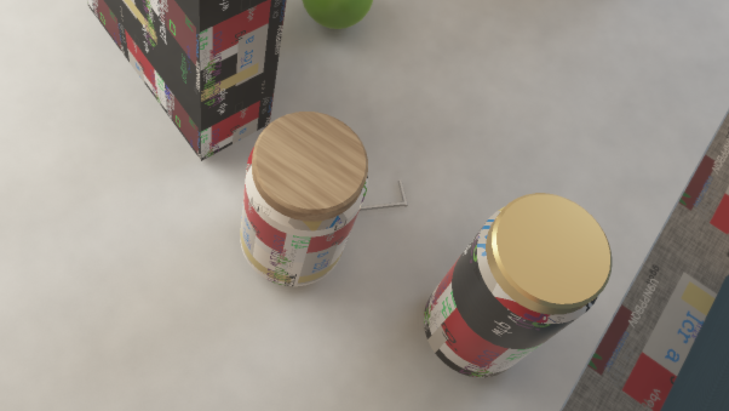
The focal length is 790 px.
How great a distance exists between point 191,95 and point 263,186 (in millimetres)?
114

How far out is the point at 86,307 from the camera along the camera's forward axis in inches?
21.31

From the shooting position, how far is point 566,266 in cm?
44.7

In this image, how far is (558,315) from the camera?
0.45m

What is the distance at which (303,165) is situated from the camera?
476 mm

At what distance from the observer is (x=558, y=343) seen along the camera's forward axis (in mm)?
594

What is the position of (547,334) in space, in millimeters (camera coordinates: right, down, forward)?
(108, 76, 473)

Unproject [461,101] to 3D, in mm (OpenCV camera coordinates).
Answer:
(83, -89, 675)

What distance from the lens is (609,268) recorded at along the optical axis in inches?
17.77

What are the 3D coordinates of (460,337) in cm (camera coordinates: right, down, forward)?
(6.3, 8.6, 51.9)

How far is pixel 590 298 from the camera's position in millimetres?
442

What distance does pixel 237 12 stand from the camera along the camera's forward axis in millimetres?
473

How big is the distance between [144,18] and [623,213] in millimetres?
406

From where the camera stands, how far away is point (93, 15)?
64.7 centimetres
